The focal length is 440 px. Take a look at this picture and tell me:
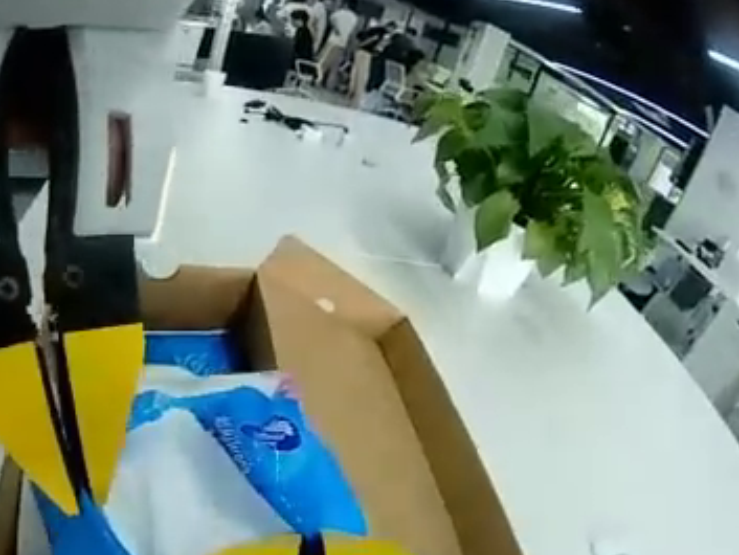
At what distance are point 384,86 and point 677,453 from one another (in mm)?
5456

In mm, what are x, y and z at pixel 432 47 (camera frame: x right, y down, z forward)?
(1010, -3434, 5894)

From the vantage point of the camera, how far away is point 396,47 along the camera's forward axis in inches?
214.23

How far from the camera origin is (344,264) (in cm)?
58.2

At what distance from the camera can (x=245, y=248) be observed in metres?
0.535

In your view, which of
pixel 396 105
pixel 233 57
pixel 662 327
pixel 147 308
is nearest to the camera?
pixel 147 308

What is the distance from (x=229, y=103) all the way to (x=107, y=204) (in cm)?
126.5

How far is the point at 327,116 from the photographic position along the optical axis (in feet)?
4.552

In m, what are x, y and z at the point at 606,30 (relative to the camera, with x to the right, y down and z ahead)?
(2.866, -3.002, 4.093)

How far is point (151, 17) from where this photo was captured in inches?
3.52

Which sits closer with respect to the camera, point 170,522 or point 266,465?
point 170,522

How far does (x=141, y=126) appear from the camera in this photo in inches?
3.88

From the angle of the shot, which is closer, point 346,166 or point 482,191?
point 482,191

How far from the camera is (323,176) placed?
0.850 m

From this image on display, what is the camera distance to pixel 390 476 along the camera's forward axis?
286 millimetres

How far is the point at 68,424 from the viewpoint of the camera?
0.276 ft

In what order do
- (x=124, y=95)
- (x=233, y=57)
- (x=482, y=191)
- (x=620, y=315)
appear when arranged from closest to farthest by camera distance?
(x=124, y=95) < (x=482, y=191) < (x=620, y=315) < (x=233, y=57)

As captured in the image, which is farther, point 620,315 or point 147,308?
point 620,315

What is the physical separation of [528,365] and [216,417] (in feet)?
1.589

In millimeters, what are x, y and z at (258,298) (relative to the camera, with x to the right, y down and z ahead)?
(-81, 15, 318)

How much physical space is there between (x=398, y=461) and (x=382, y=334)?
145 millimetres

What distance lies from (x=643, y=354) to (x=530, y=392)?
41.7cm

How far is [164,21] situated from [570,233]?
53.6 centimetres
